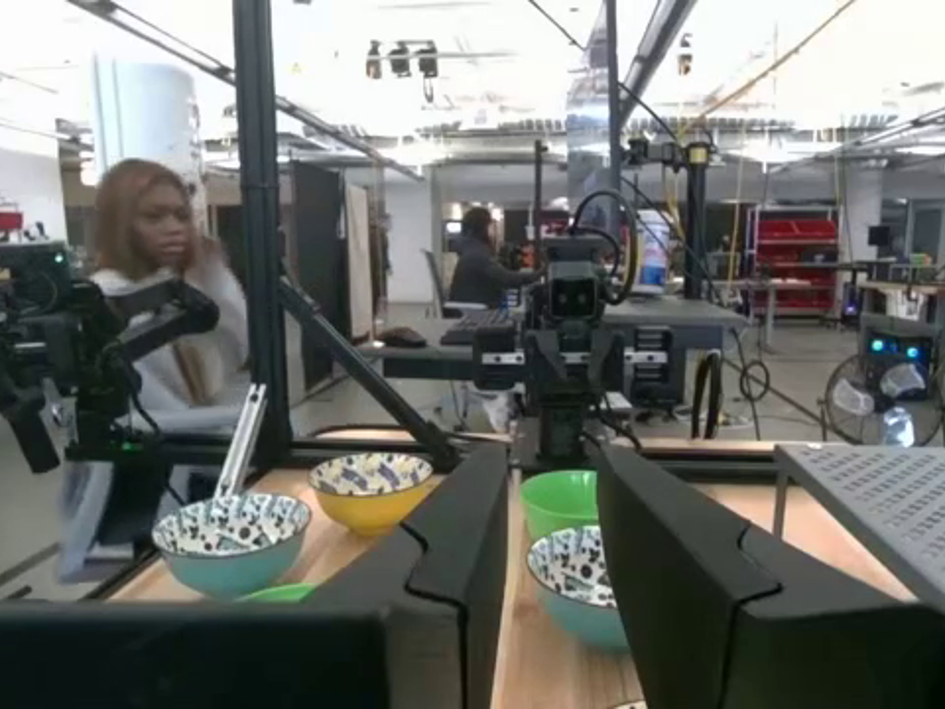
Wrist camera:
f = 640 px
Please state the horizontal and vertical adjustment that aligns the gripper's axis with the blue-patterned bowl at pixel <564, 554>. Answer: 1.7 inches right, 10.1 inches down
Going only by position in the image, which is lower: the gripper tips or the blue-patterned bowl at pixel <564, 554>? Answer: the blue-patterned bowl at pixel <564, 554>
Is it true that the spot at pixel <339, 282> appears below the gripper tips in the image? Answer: no
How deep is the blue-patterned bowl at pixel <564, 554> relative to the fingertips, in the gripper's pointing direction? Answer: 12.2 inches
